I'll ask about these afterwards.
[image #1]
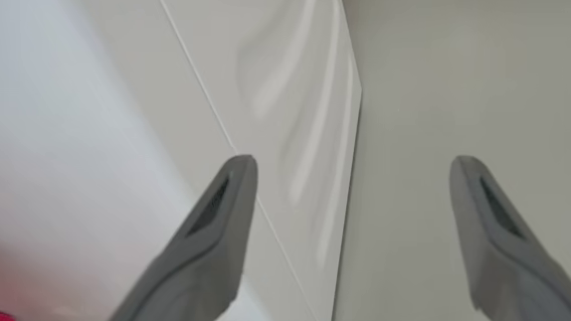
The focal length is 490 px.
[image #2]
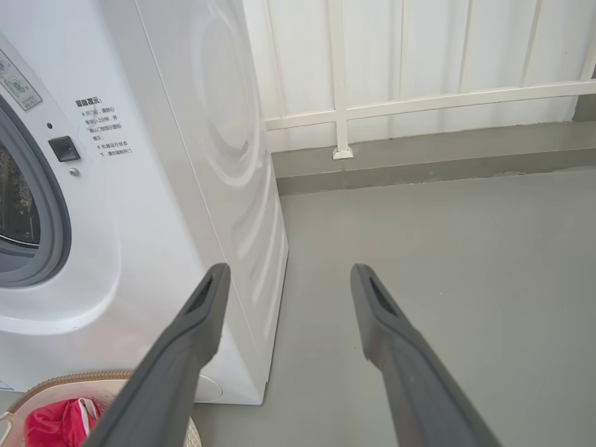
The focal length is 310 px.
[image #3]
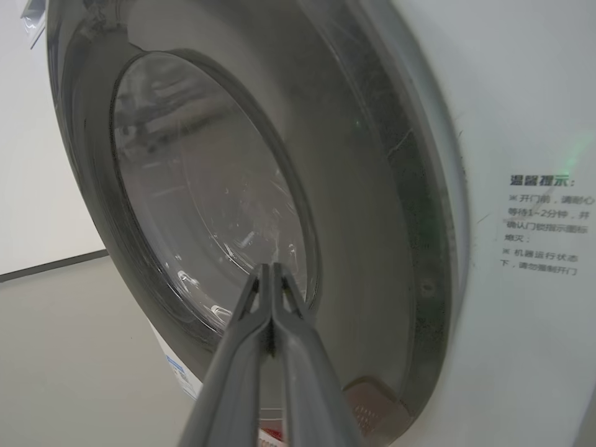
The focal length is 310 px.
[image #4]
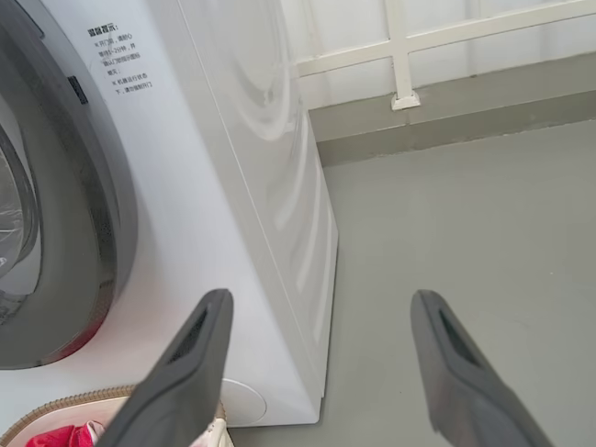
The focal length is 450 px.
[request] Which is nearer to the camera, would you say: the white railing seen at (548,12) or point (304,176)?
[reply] point (304,176)
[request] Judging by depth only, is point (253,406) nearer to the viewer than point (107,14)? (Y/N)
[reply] N
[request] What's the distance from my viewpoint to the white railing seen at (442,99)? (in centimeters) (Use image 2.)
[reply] 105.1 cm
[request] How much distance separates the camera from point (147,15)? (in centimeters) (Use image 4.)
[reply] 31.3 cm
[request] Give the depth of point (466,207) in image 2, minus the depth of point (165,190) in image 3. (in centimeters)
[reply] 55.2 cm
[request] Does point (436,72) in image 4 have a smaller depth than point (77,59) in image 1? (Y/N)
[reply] N
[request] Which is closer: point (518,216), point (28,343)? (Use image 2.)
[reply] point (28,343)
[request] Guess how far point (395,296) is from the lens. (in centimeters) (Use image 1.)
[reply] 51.8 cm
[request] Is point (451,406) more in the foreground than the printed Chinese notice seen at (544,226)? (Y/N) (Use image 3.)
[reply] N
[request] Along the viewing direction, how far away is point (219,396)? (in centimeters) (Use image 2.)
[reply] 47.7 cm
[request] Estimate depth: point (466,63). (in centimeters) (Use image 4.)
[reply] 125.7 cm
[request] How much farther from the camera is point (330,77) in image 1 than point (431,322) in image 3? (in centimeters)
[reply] 39.0 cm
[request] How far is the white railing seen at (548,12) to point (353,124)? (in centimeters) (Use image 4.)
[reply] 53.6 cm
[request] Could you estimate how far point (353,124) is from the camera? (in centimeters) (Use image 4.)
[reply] 119.4 cm
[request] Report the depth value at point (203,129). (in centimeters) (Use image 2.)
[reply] 34.5 cm
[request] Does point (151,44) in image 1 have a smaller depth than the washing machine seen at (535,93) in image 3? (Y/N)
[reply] N
